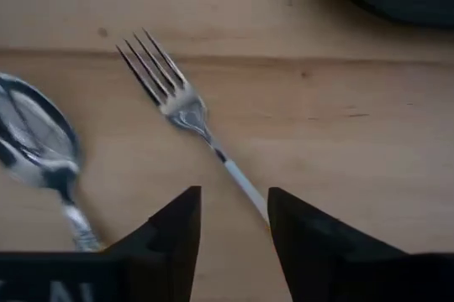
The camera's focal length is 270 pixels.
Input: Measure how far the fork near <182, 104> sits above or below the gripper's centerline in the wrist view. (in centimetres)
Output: up 3.1
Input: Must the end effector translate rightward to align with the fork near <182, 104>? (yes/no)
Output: no
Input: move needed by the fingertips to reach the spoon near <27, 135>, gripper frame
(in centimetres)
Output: left 10.9 / up 1.6 / forward 4.1
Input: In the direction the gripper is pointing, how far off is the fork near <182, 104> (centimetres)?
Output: 4.8
